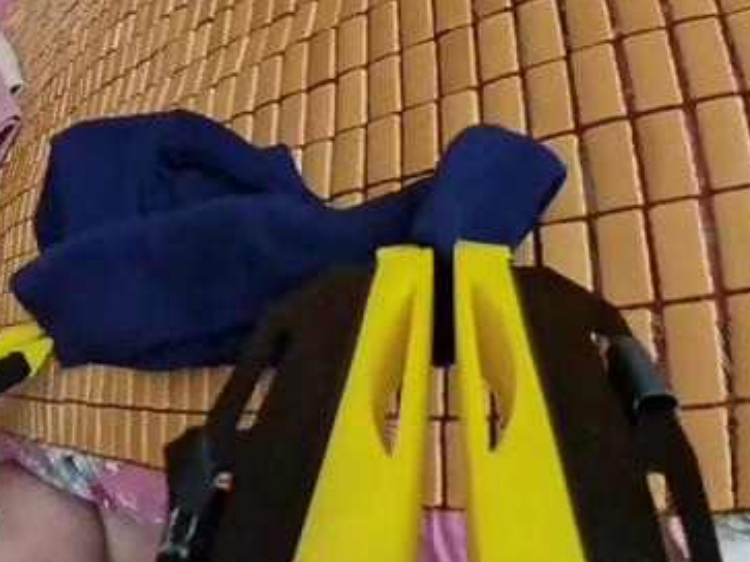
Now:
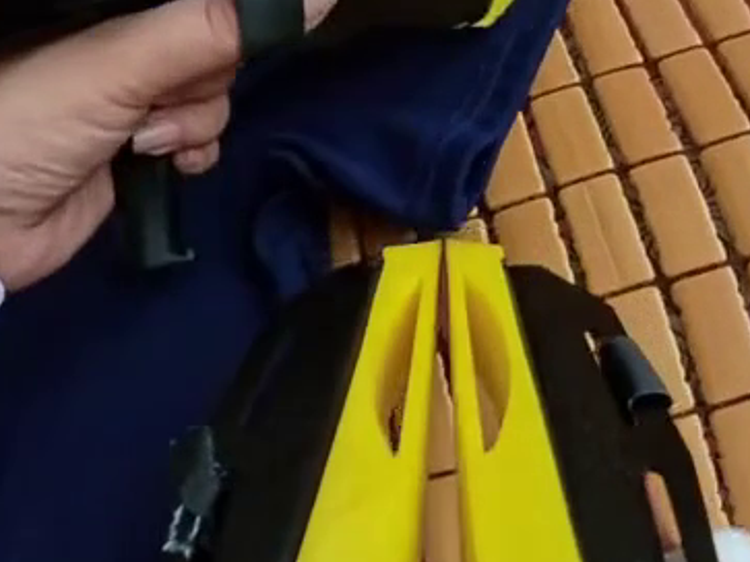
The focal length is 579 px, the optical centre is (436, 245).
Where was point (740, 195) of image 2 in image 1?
out of view
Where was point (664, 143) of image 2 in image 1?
out of view
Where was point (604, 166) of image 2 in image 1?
out of view
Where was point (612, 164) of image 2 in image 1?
out of view
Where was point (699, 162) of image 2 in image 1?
out of view
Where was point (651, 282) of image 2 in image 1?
out of view
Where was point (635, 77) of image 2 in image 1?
out of view
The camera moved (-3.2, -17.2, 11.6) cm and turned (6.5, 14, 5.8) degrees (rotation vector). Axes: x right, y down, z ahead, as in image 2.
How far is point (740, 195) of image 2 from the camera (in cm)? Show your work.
In image 1: out of view, so can't triangulate
Depth: about 17.6 cm
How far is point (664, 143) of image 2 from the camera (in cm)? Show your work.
In image 1: out of view, so can't triangulate
Depth: about 19.0 cm
